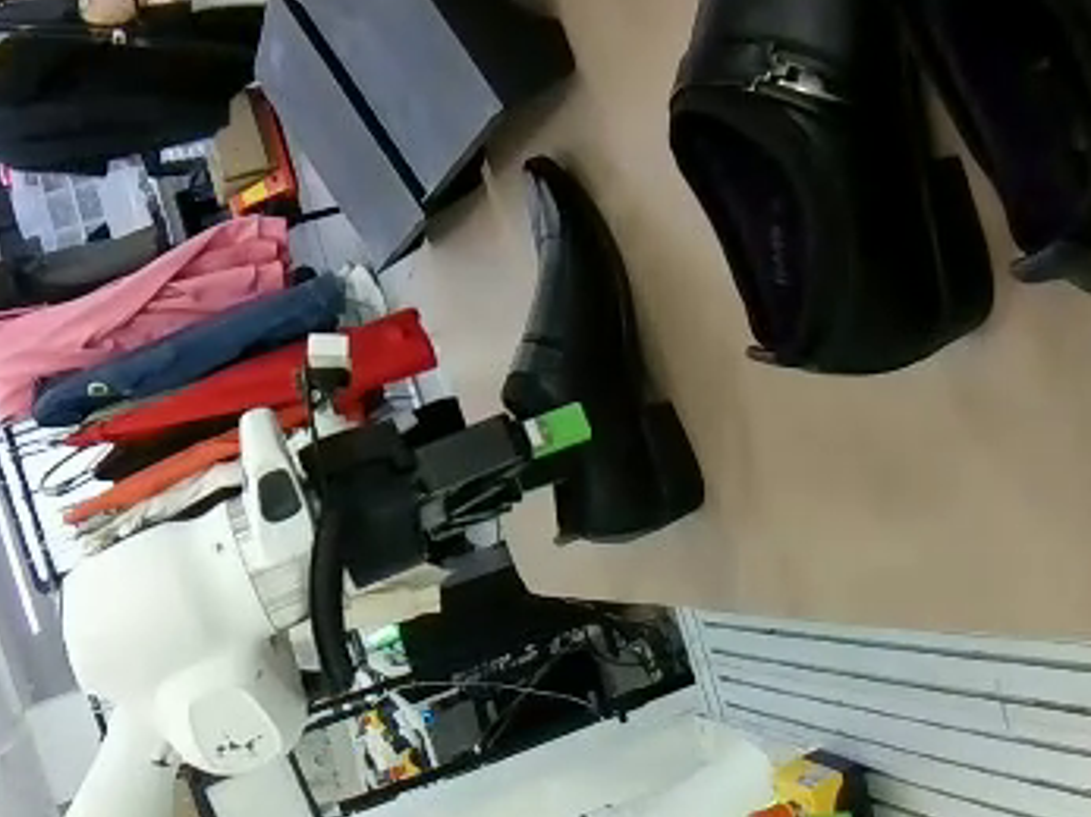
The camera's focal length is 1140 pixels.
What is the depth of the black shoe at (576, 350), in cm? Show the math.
Real size: about 9.4 cm
Edges: (508, 377), (637, 328)
Apparent size = sqrt((637 - 508)^2 + (377 - 328)^2) = 138 px
Distance = focal length * real size / apparent size = 1140 * 9.4 / 138 = 77.7 cm
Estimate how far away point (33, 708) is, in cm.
673.0
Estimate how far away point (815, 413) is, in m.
0.596
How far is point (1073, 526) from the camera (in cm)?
43.3
